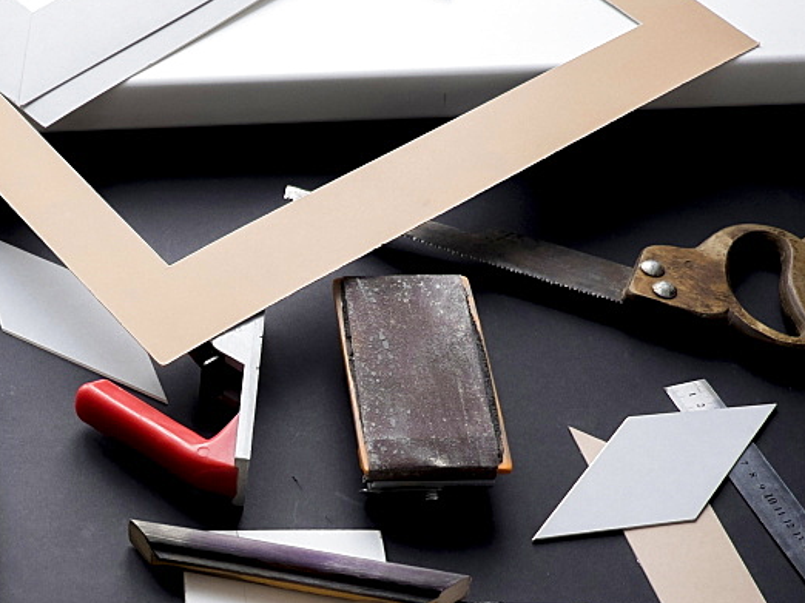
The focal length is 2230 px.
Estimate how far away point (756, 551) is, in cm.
126.7
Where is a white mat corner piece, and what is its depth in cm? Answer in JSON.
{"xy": [654, 471], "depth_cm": 129.4}
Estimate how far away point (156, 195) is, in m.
1.421
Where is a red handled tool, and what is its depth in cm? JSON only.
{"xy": [212, 410], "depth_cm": 130.6}
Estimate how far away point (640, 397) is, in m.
1.333
